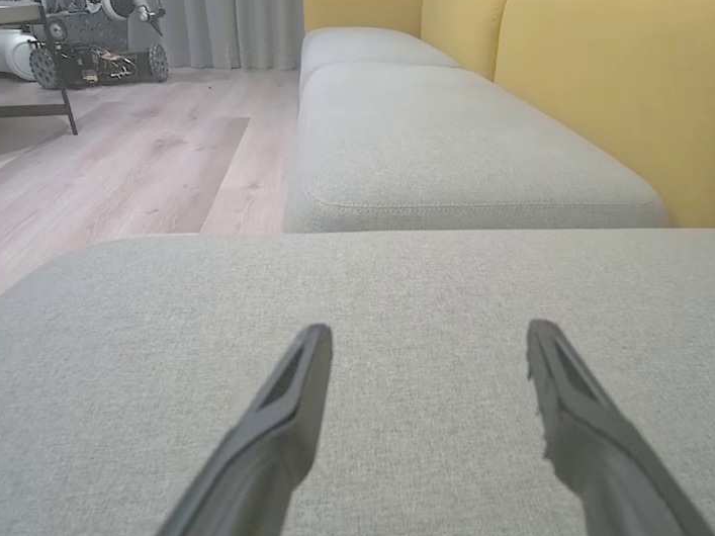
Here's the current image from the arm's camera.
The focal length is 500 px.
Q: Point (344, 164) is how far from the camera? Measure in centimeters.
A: 73 centimeters
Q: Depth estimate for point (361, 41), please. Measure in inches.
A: 83 inches
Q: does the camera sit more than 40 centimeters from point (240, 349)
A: no
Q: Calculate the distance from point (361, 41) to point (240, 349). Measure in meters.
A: 2.04 meters
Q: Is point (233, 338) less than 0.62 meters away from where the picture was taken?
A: yes
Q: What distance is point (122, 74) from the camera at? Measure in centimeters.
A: 301 centimeters
